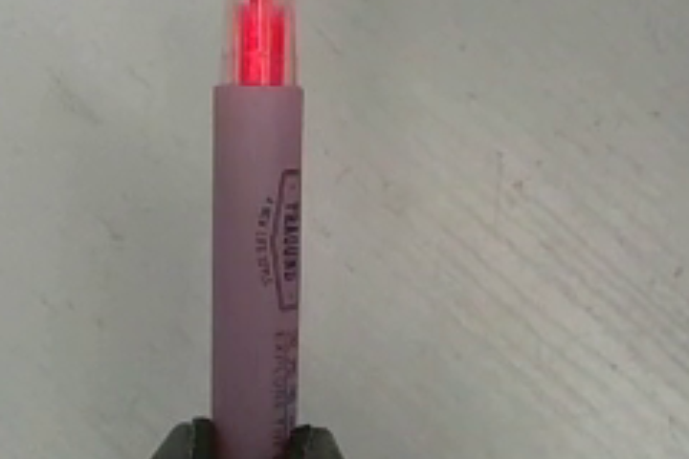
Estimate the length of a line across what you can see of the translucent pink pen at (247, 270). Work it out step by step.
Actual size ~ 1.0 cm
Edges: (212, 270), (298, 271)
Size in the image = sqrt((298 - 212)**2 + (271 - 270)**2) = 86 px
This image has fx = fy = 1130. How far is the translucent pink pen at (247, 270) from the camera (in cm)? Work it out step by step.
Distance = focal length * actual size / size in the image = 1130 * 1.0 / 86 = 13.1 cm
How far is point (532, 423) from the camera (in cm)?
19.3
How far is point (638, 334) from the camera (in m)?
0.19
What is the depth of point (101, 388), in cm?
19.9
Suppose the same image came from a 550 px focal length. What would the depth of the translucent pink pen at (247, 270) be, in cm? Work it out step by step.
Distance = focal length * actual size / size in the image = 550 * 1.0 / 86 = 6.4 cm
